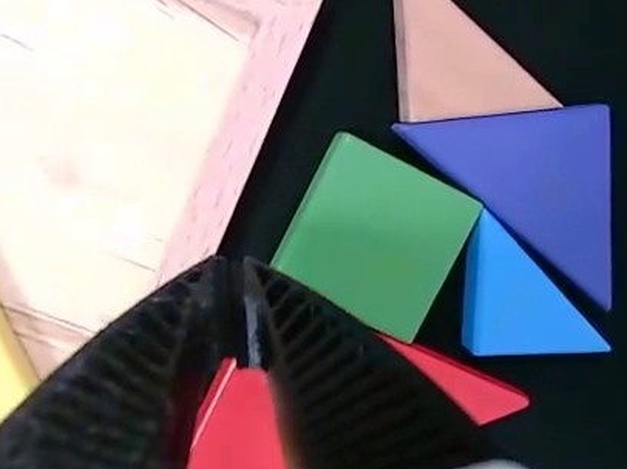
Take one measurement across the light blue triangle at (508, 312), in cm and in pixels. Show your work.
Real span ≈ 2.5 cm
Edges: (468, 349), (548, 278)
Apparent span = √((548 - 468)² + (349 - 278)²) = 107 px
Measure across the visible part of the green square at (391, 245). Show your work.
Real span ≈ 3.7 cm
Edges: (303, 200), (447, 275)
Apparent span = √((447 - 303)² + (275 - 200)²) = 162 px
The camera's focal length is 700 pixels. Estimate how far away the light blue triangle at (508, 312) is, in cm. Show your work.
Depth = focal length · real span / apparent span = 700 · 2.5 / 107 = 16.4 cm
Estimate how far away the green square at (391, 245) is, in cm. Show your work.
Depth = focal length · real span / apparent span = 700 · 3.7 / 162 = 16.0 cm
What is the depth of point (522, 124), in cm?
15.9
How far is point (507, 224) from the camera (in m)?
0.162
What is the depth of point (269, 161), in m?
0.158
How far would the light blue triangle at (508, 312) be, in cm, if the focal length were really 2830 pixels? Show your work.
Depth = focal length · real span / apparent span = 2830 · 2.5 / 107 = 66.1 cm
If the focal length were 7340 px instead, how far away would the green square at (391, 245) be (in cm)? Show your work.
Depth = focal length · real span / apparent span = 7340 · 3.7 / 162 = 167.6 cm
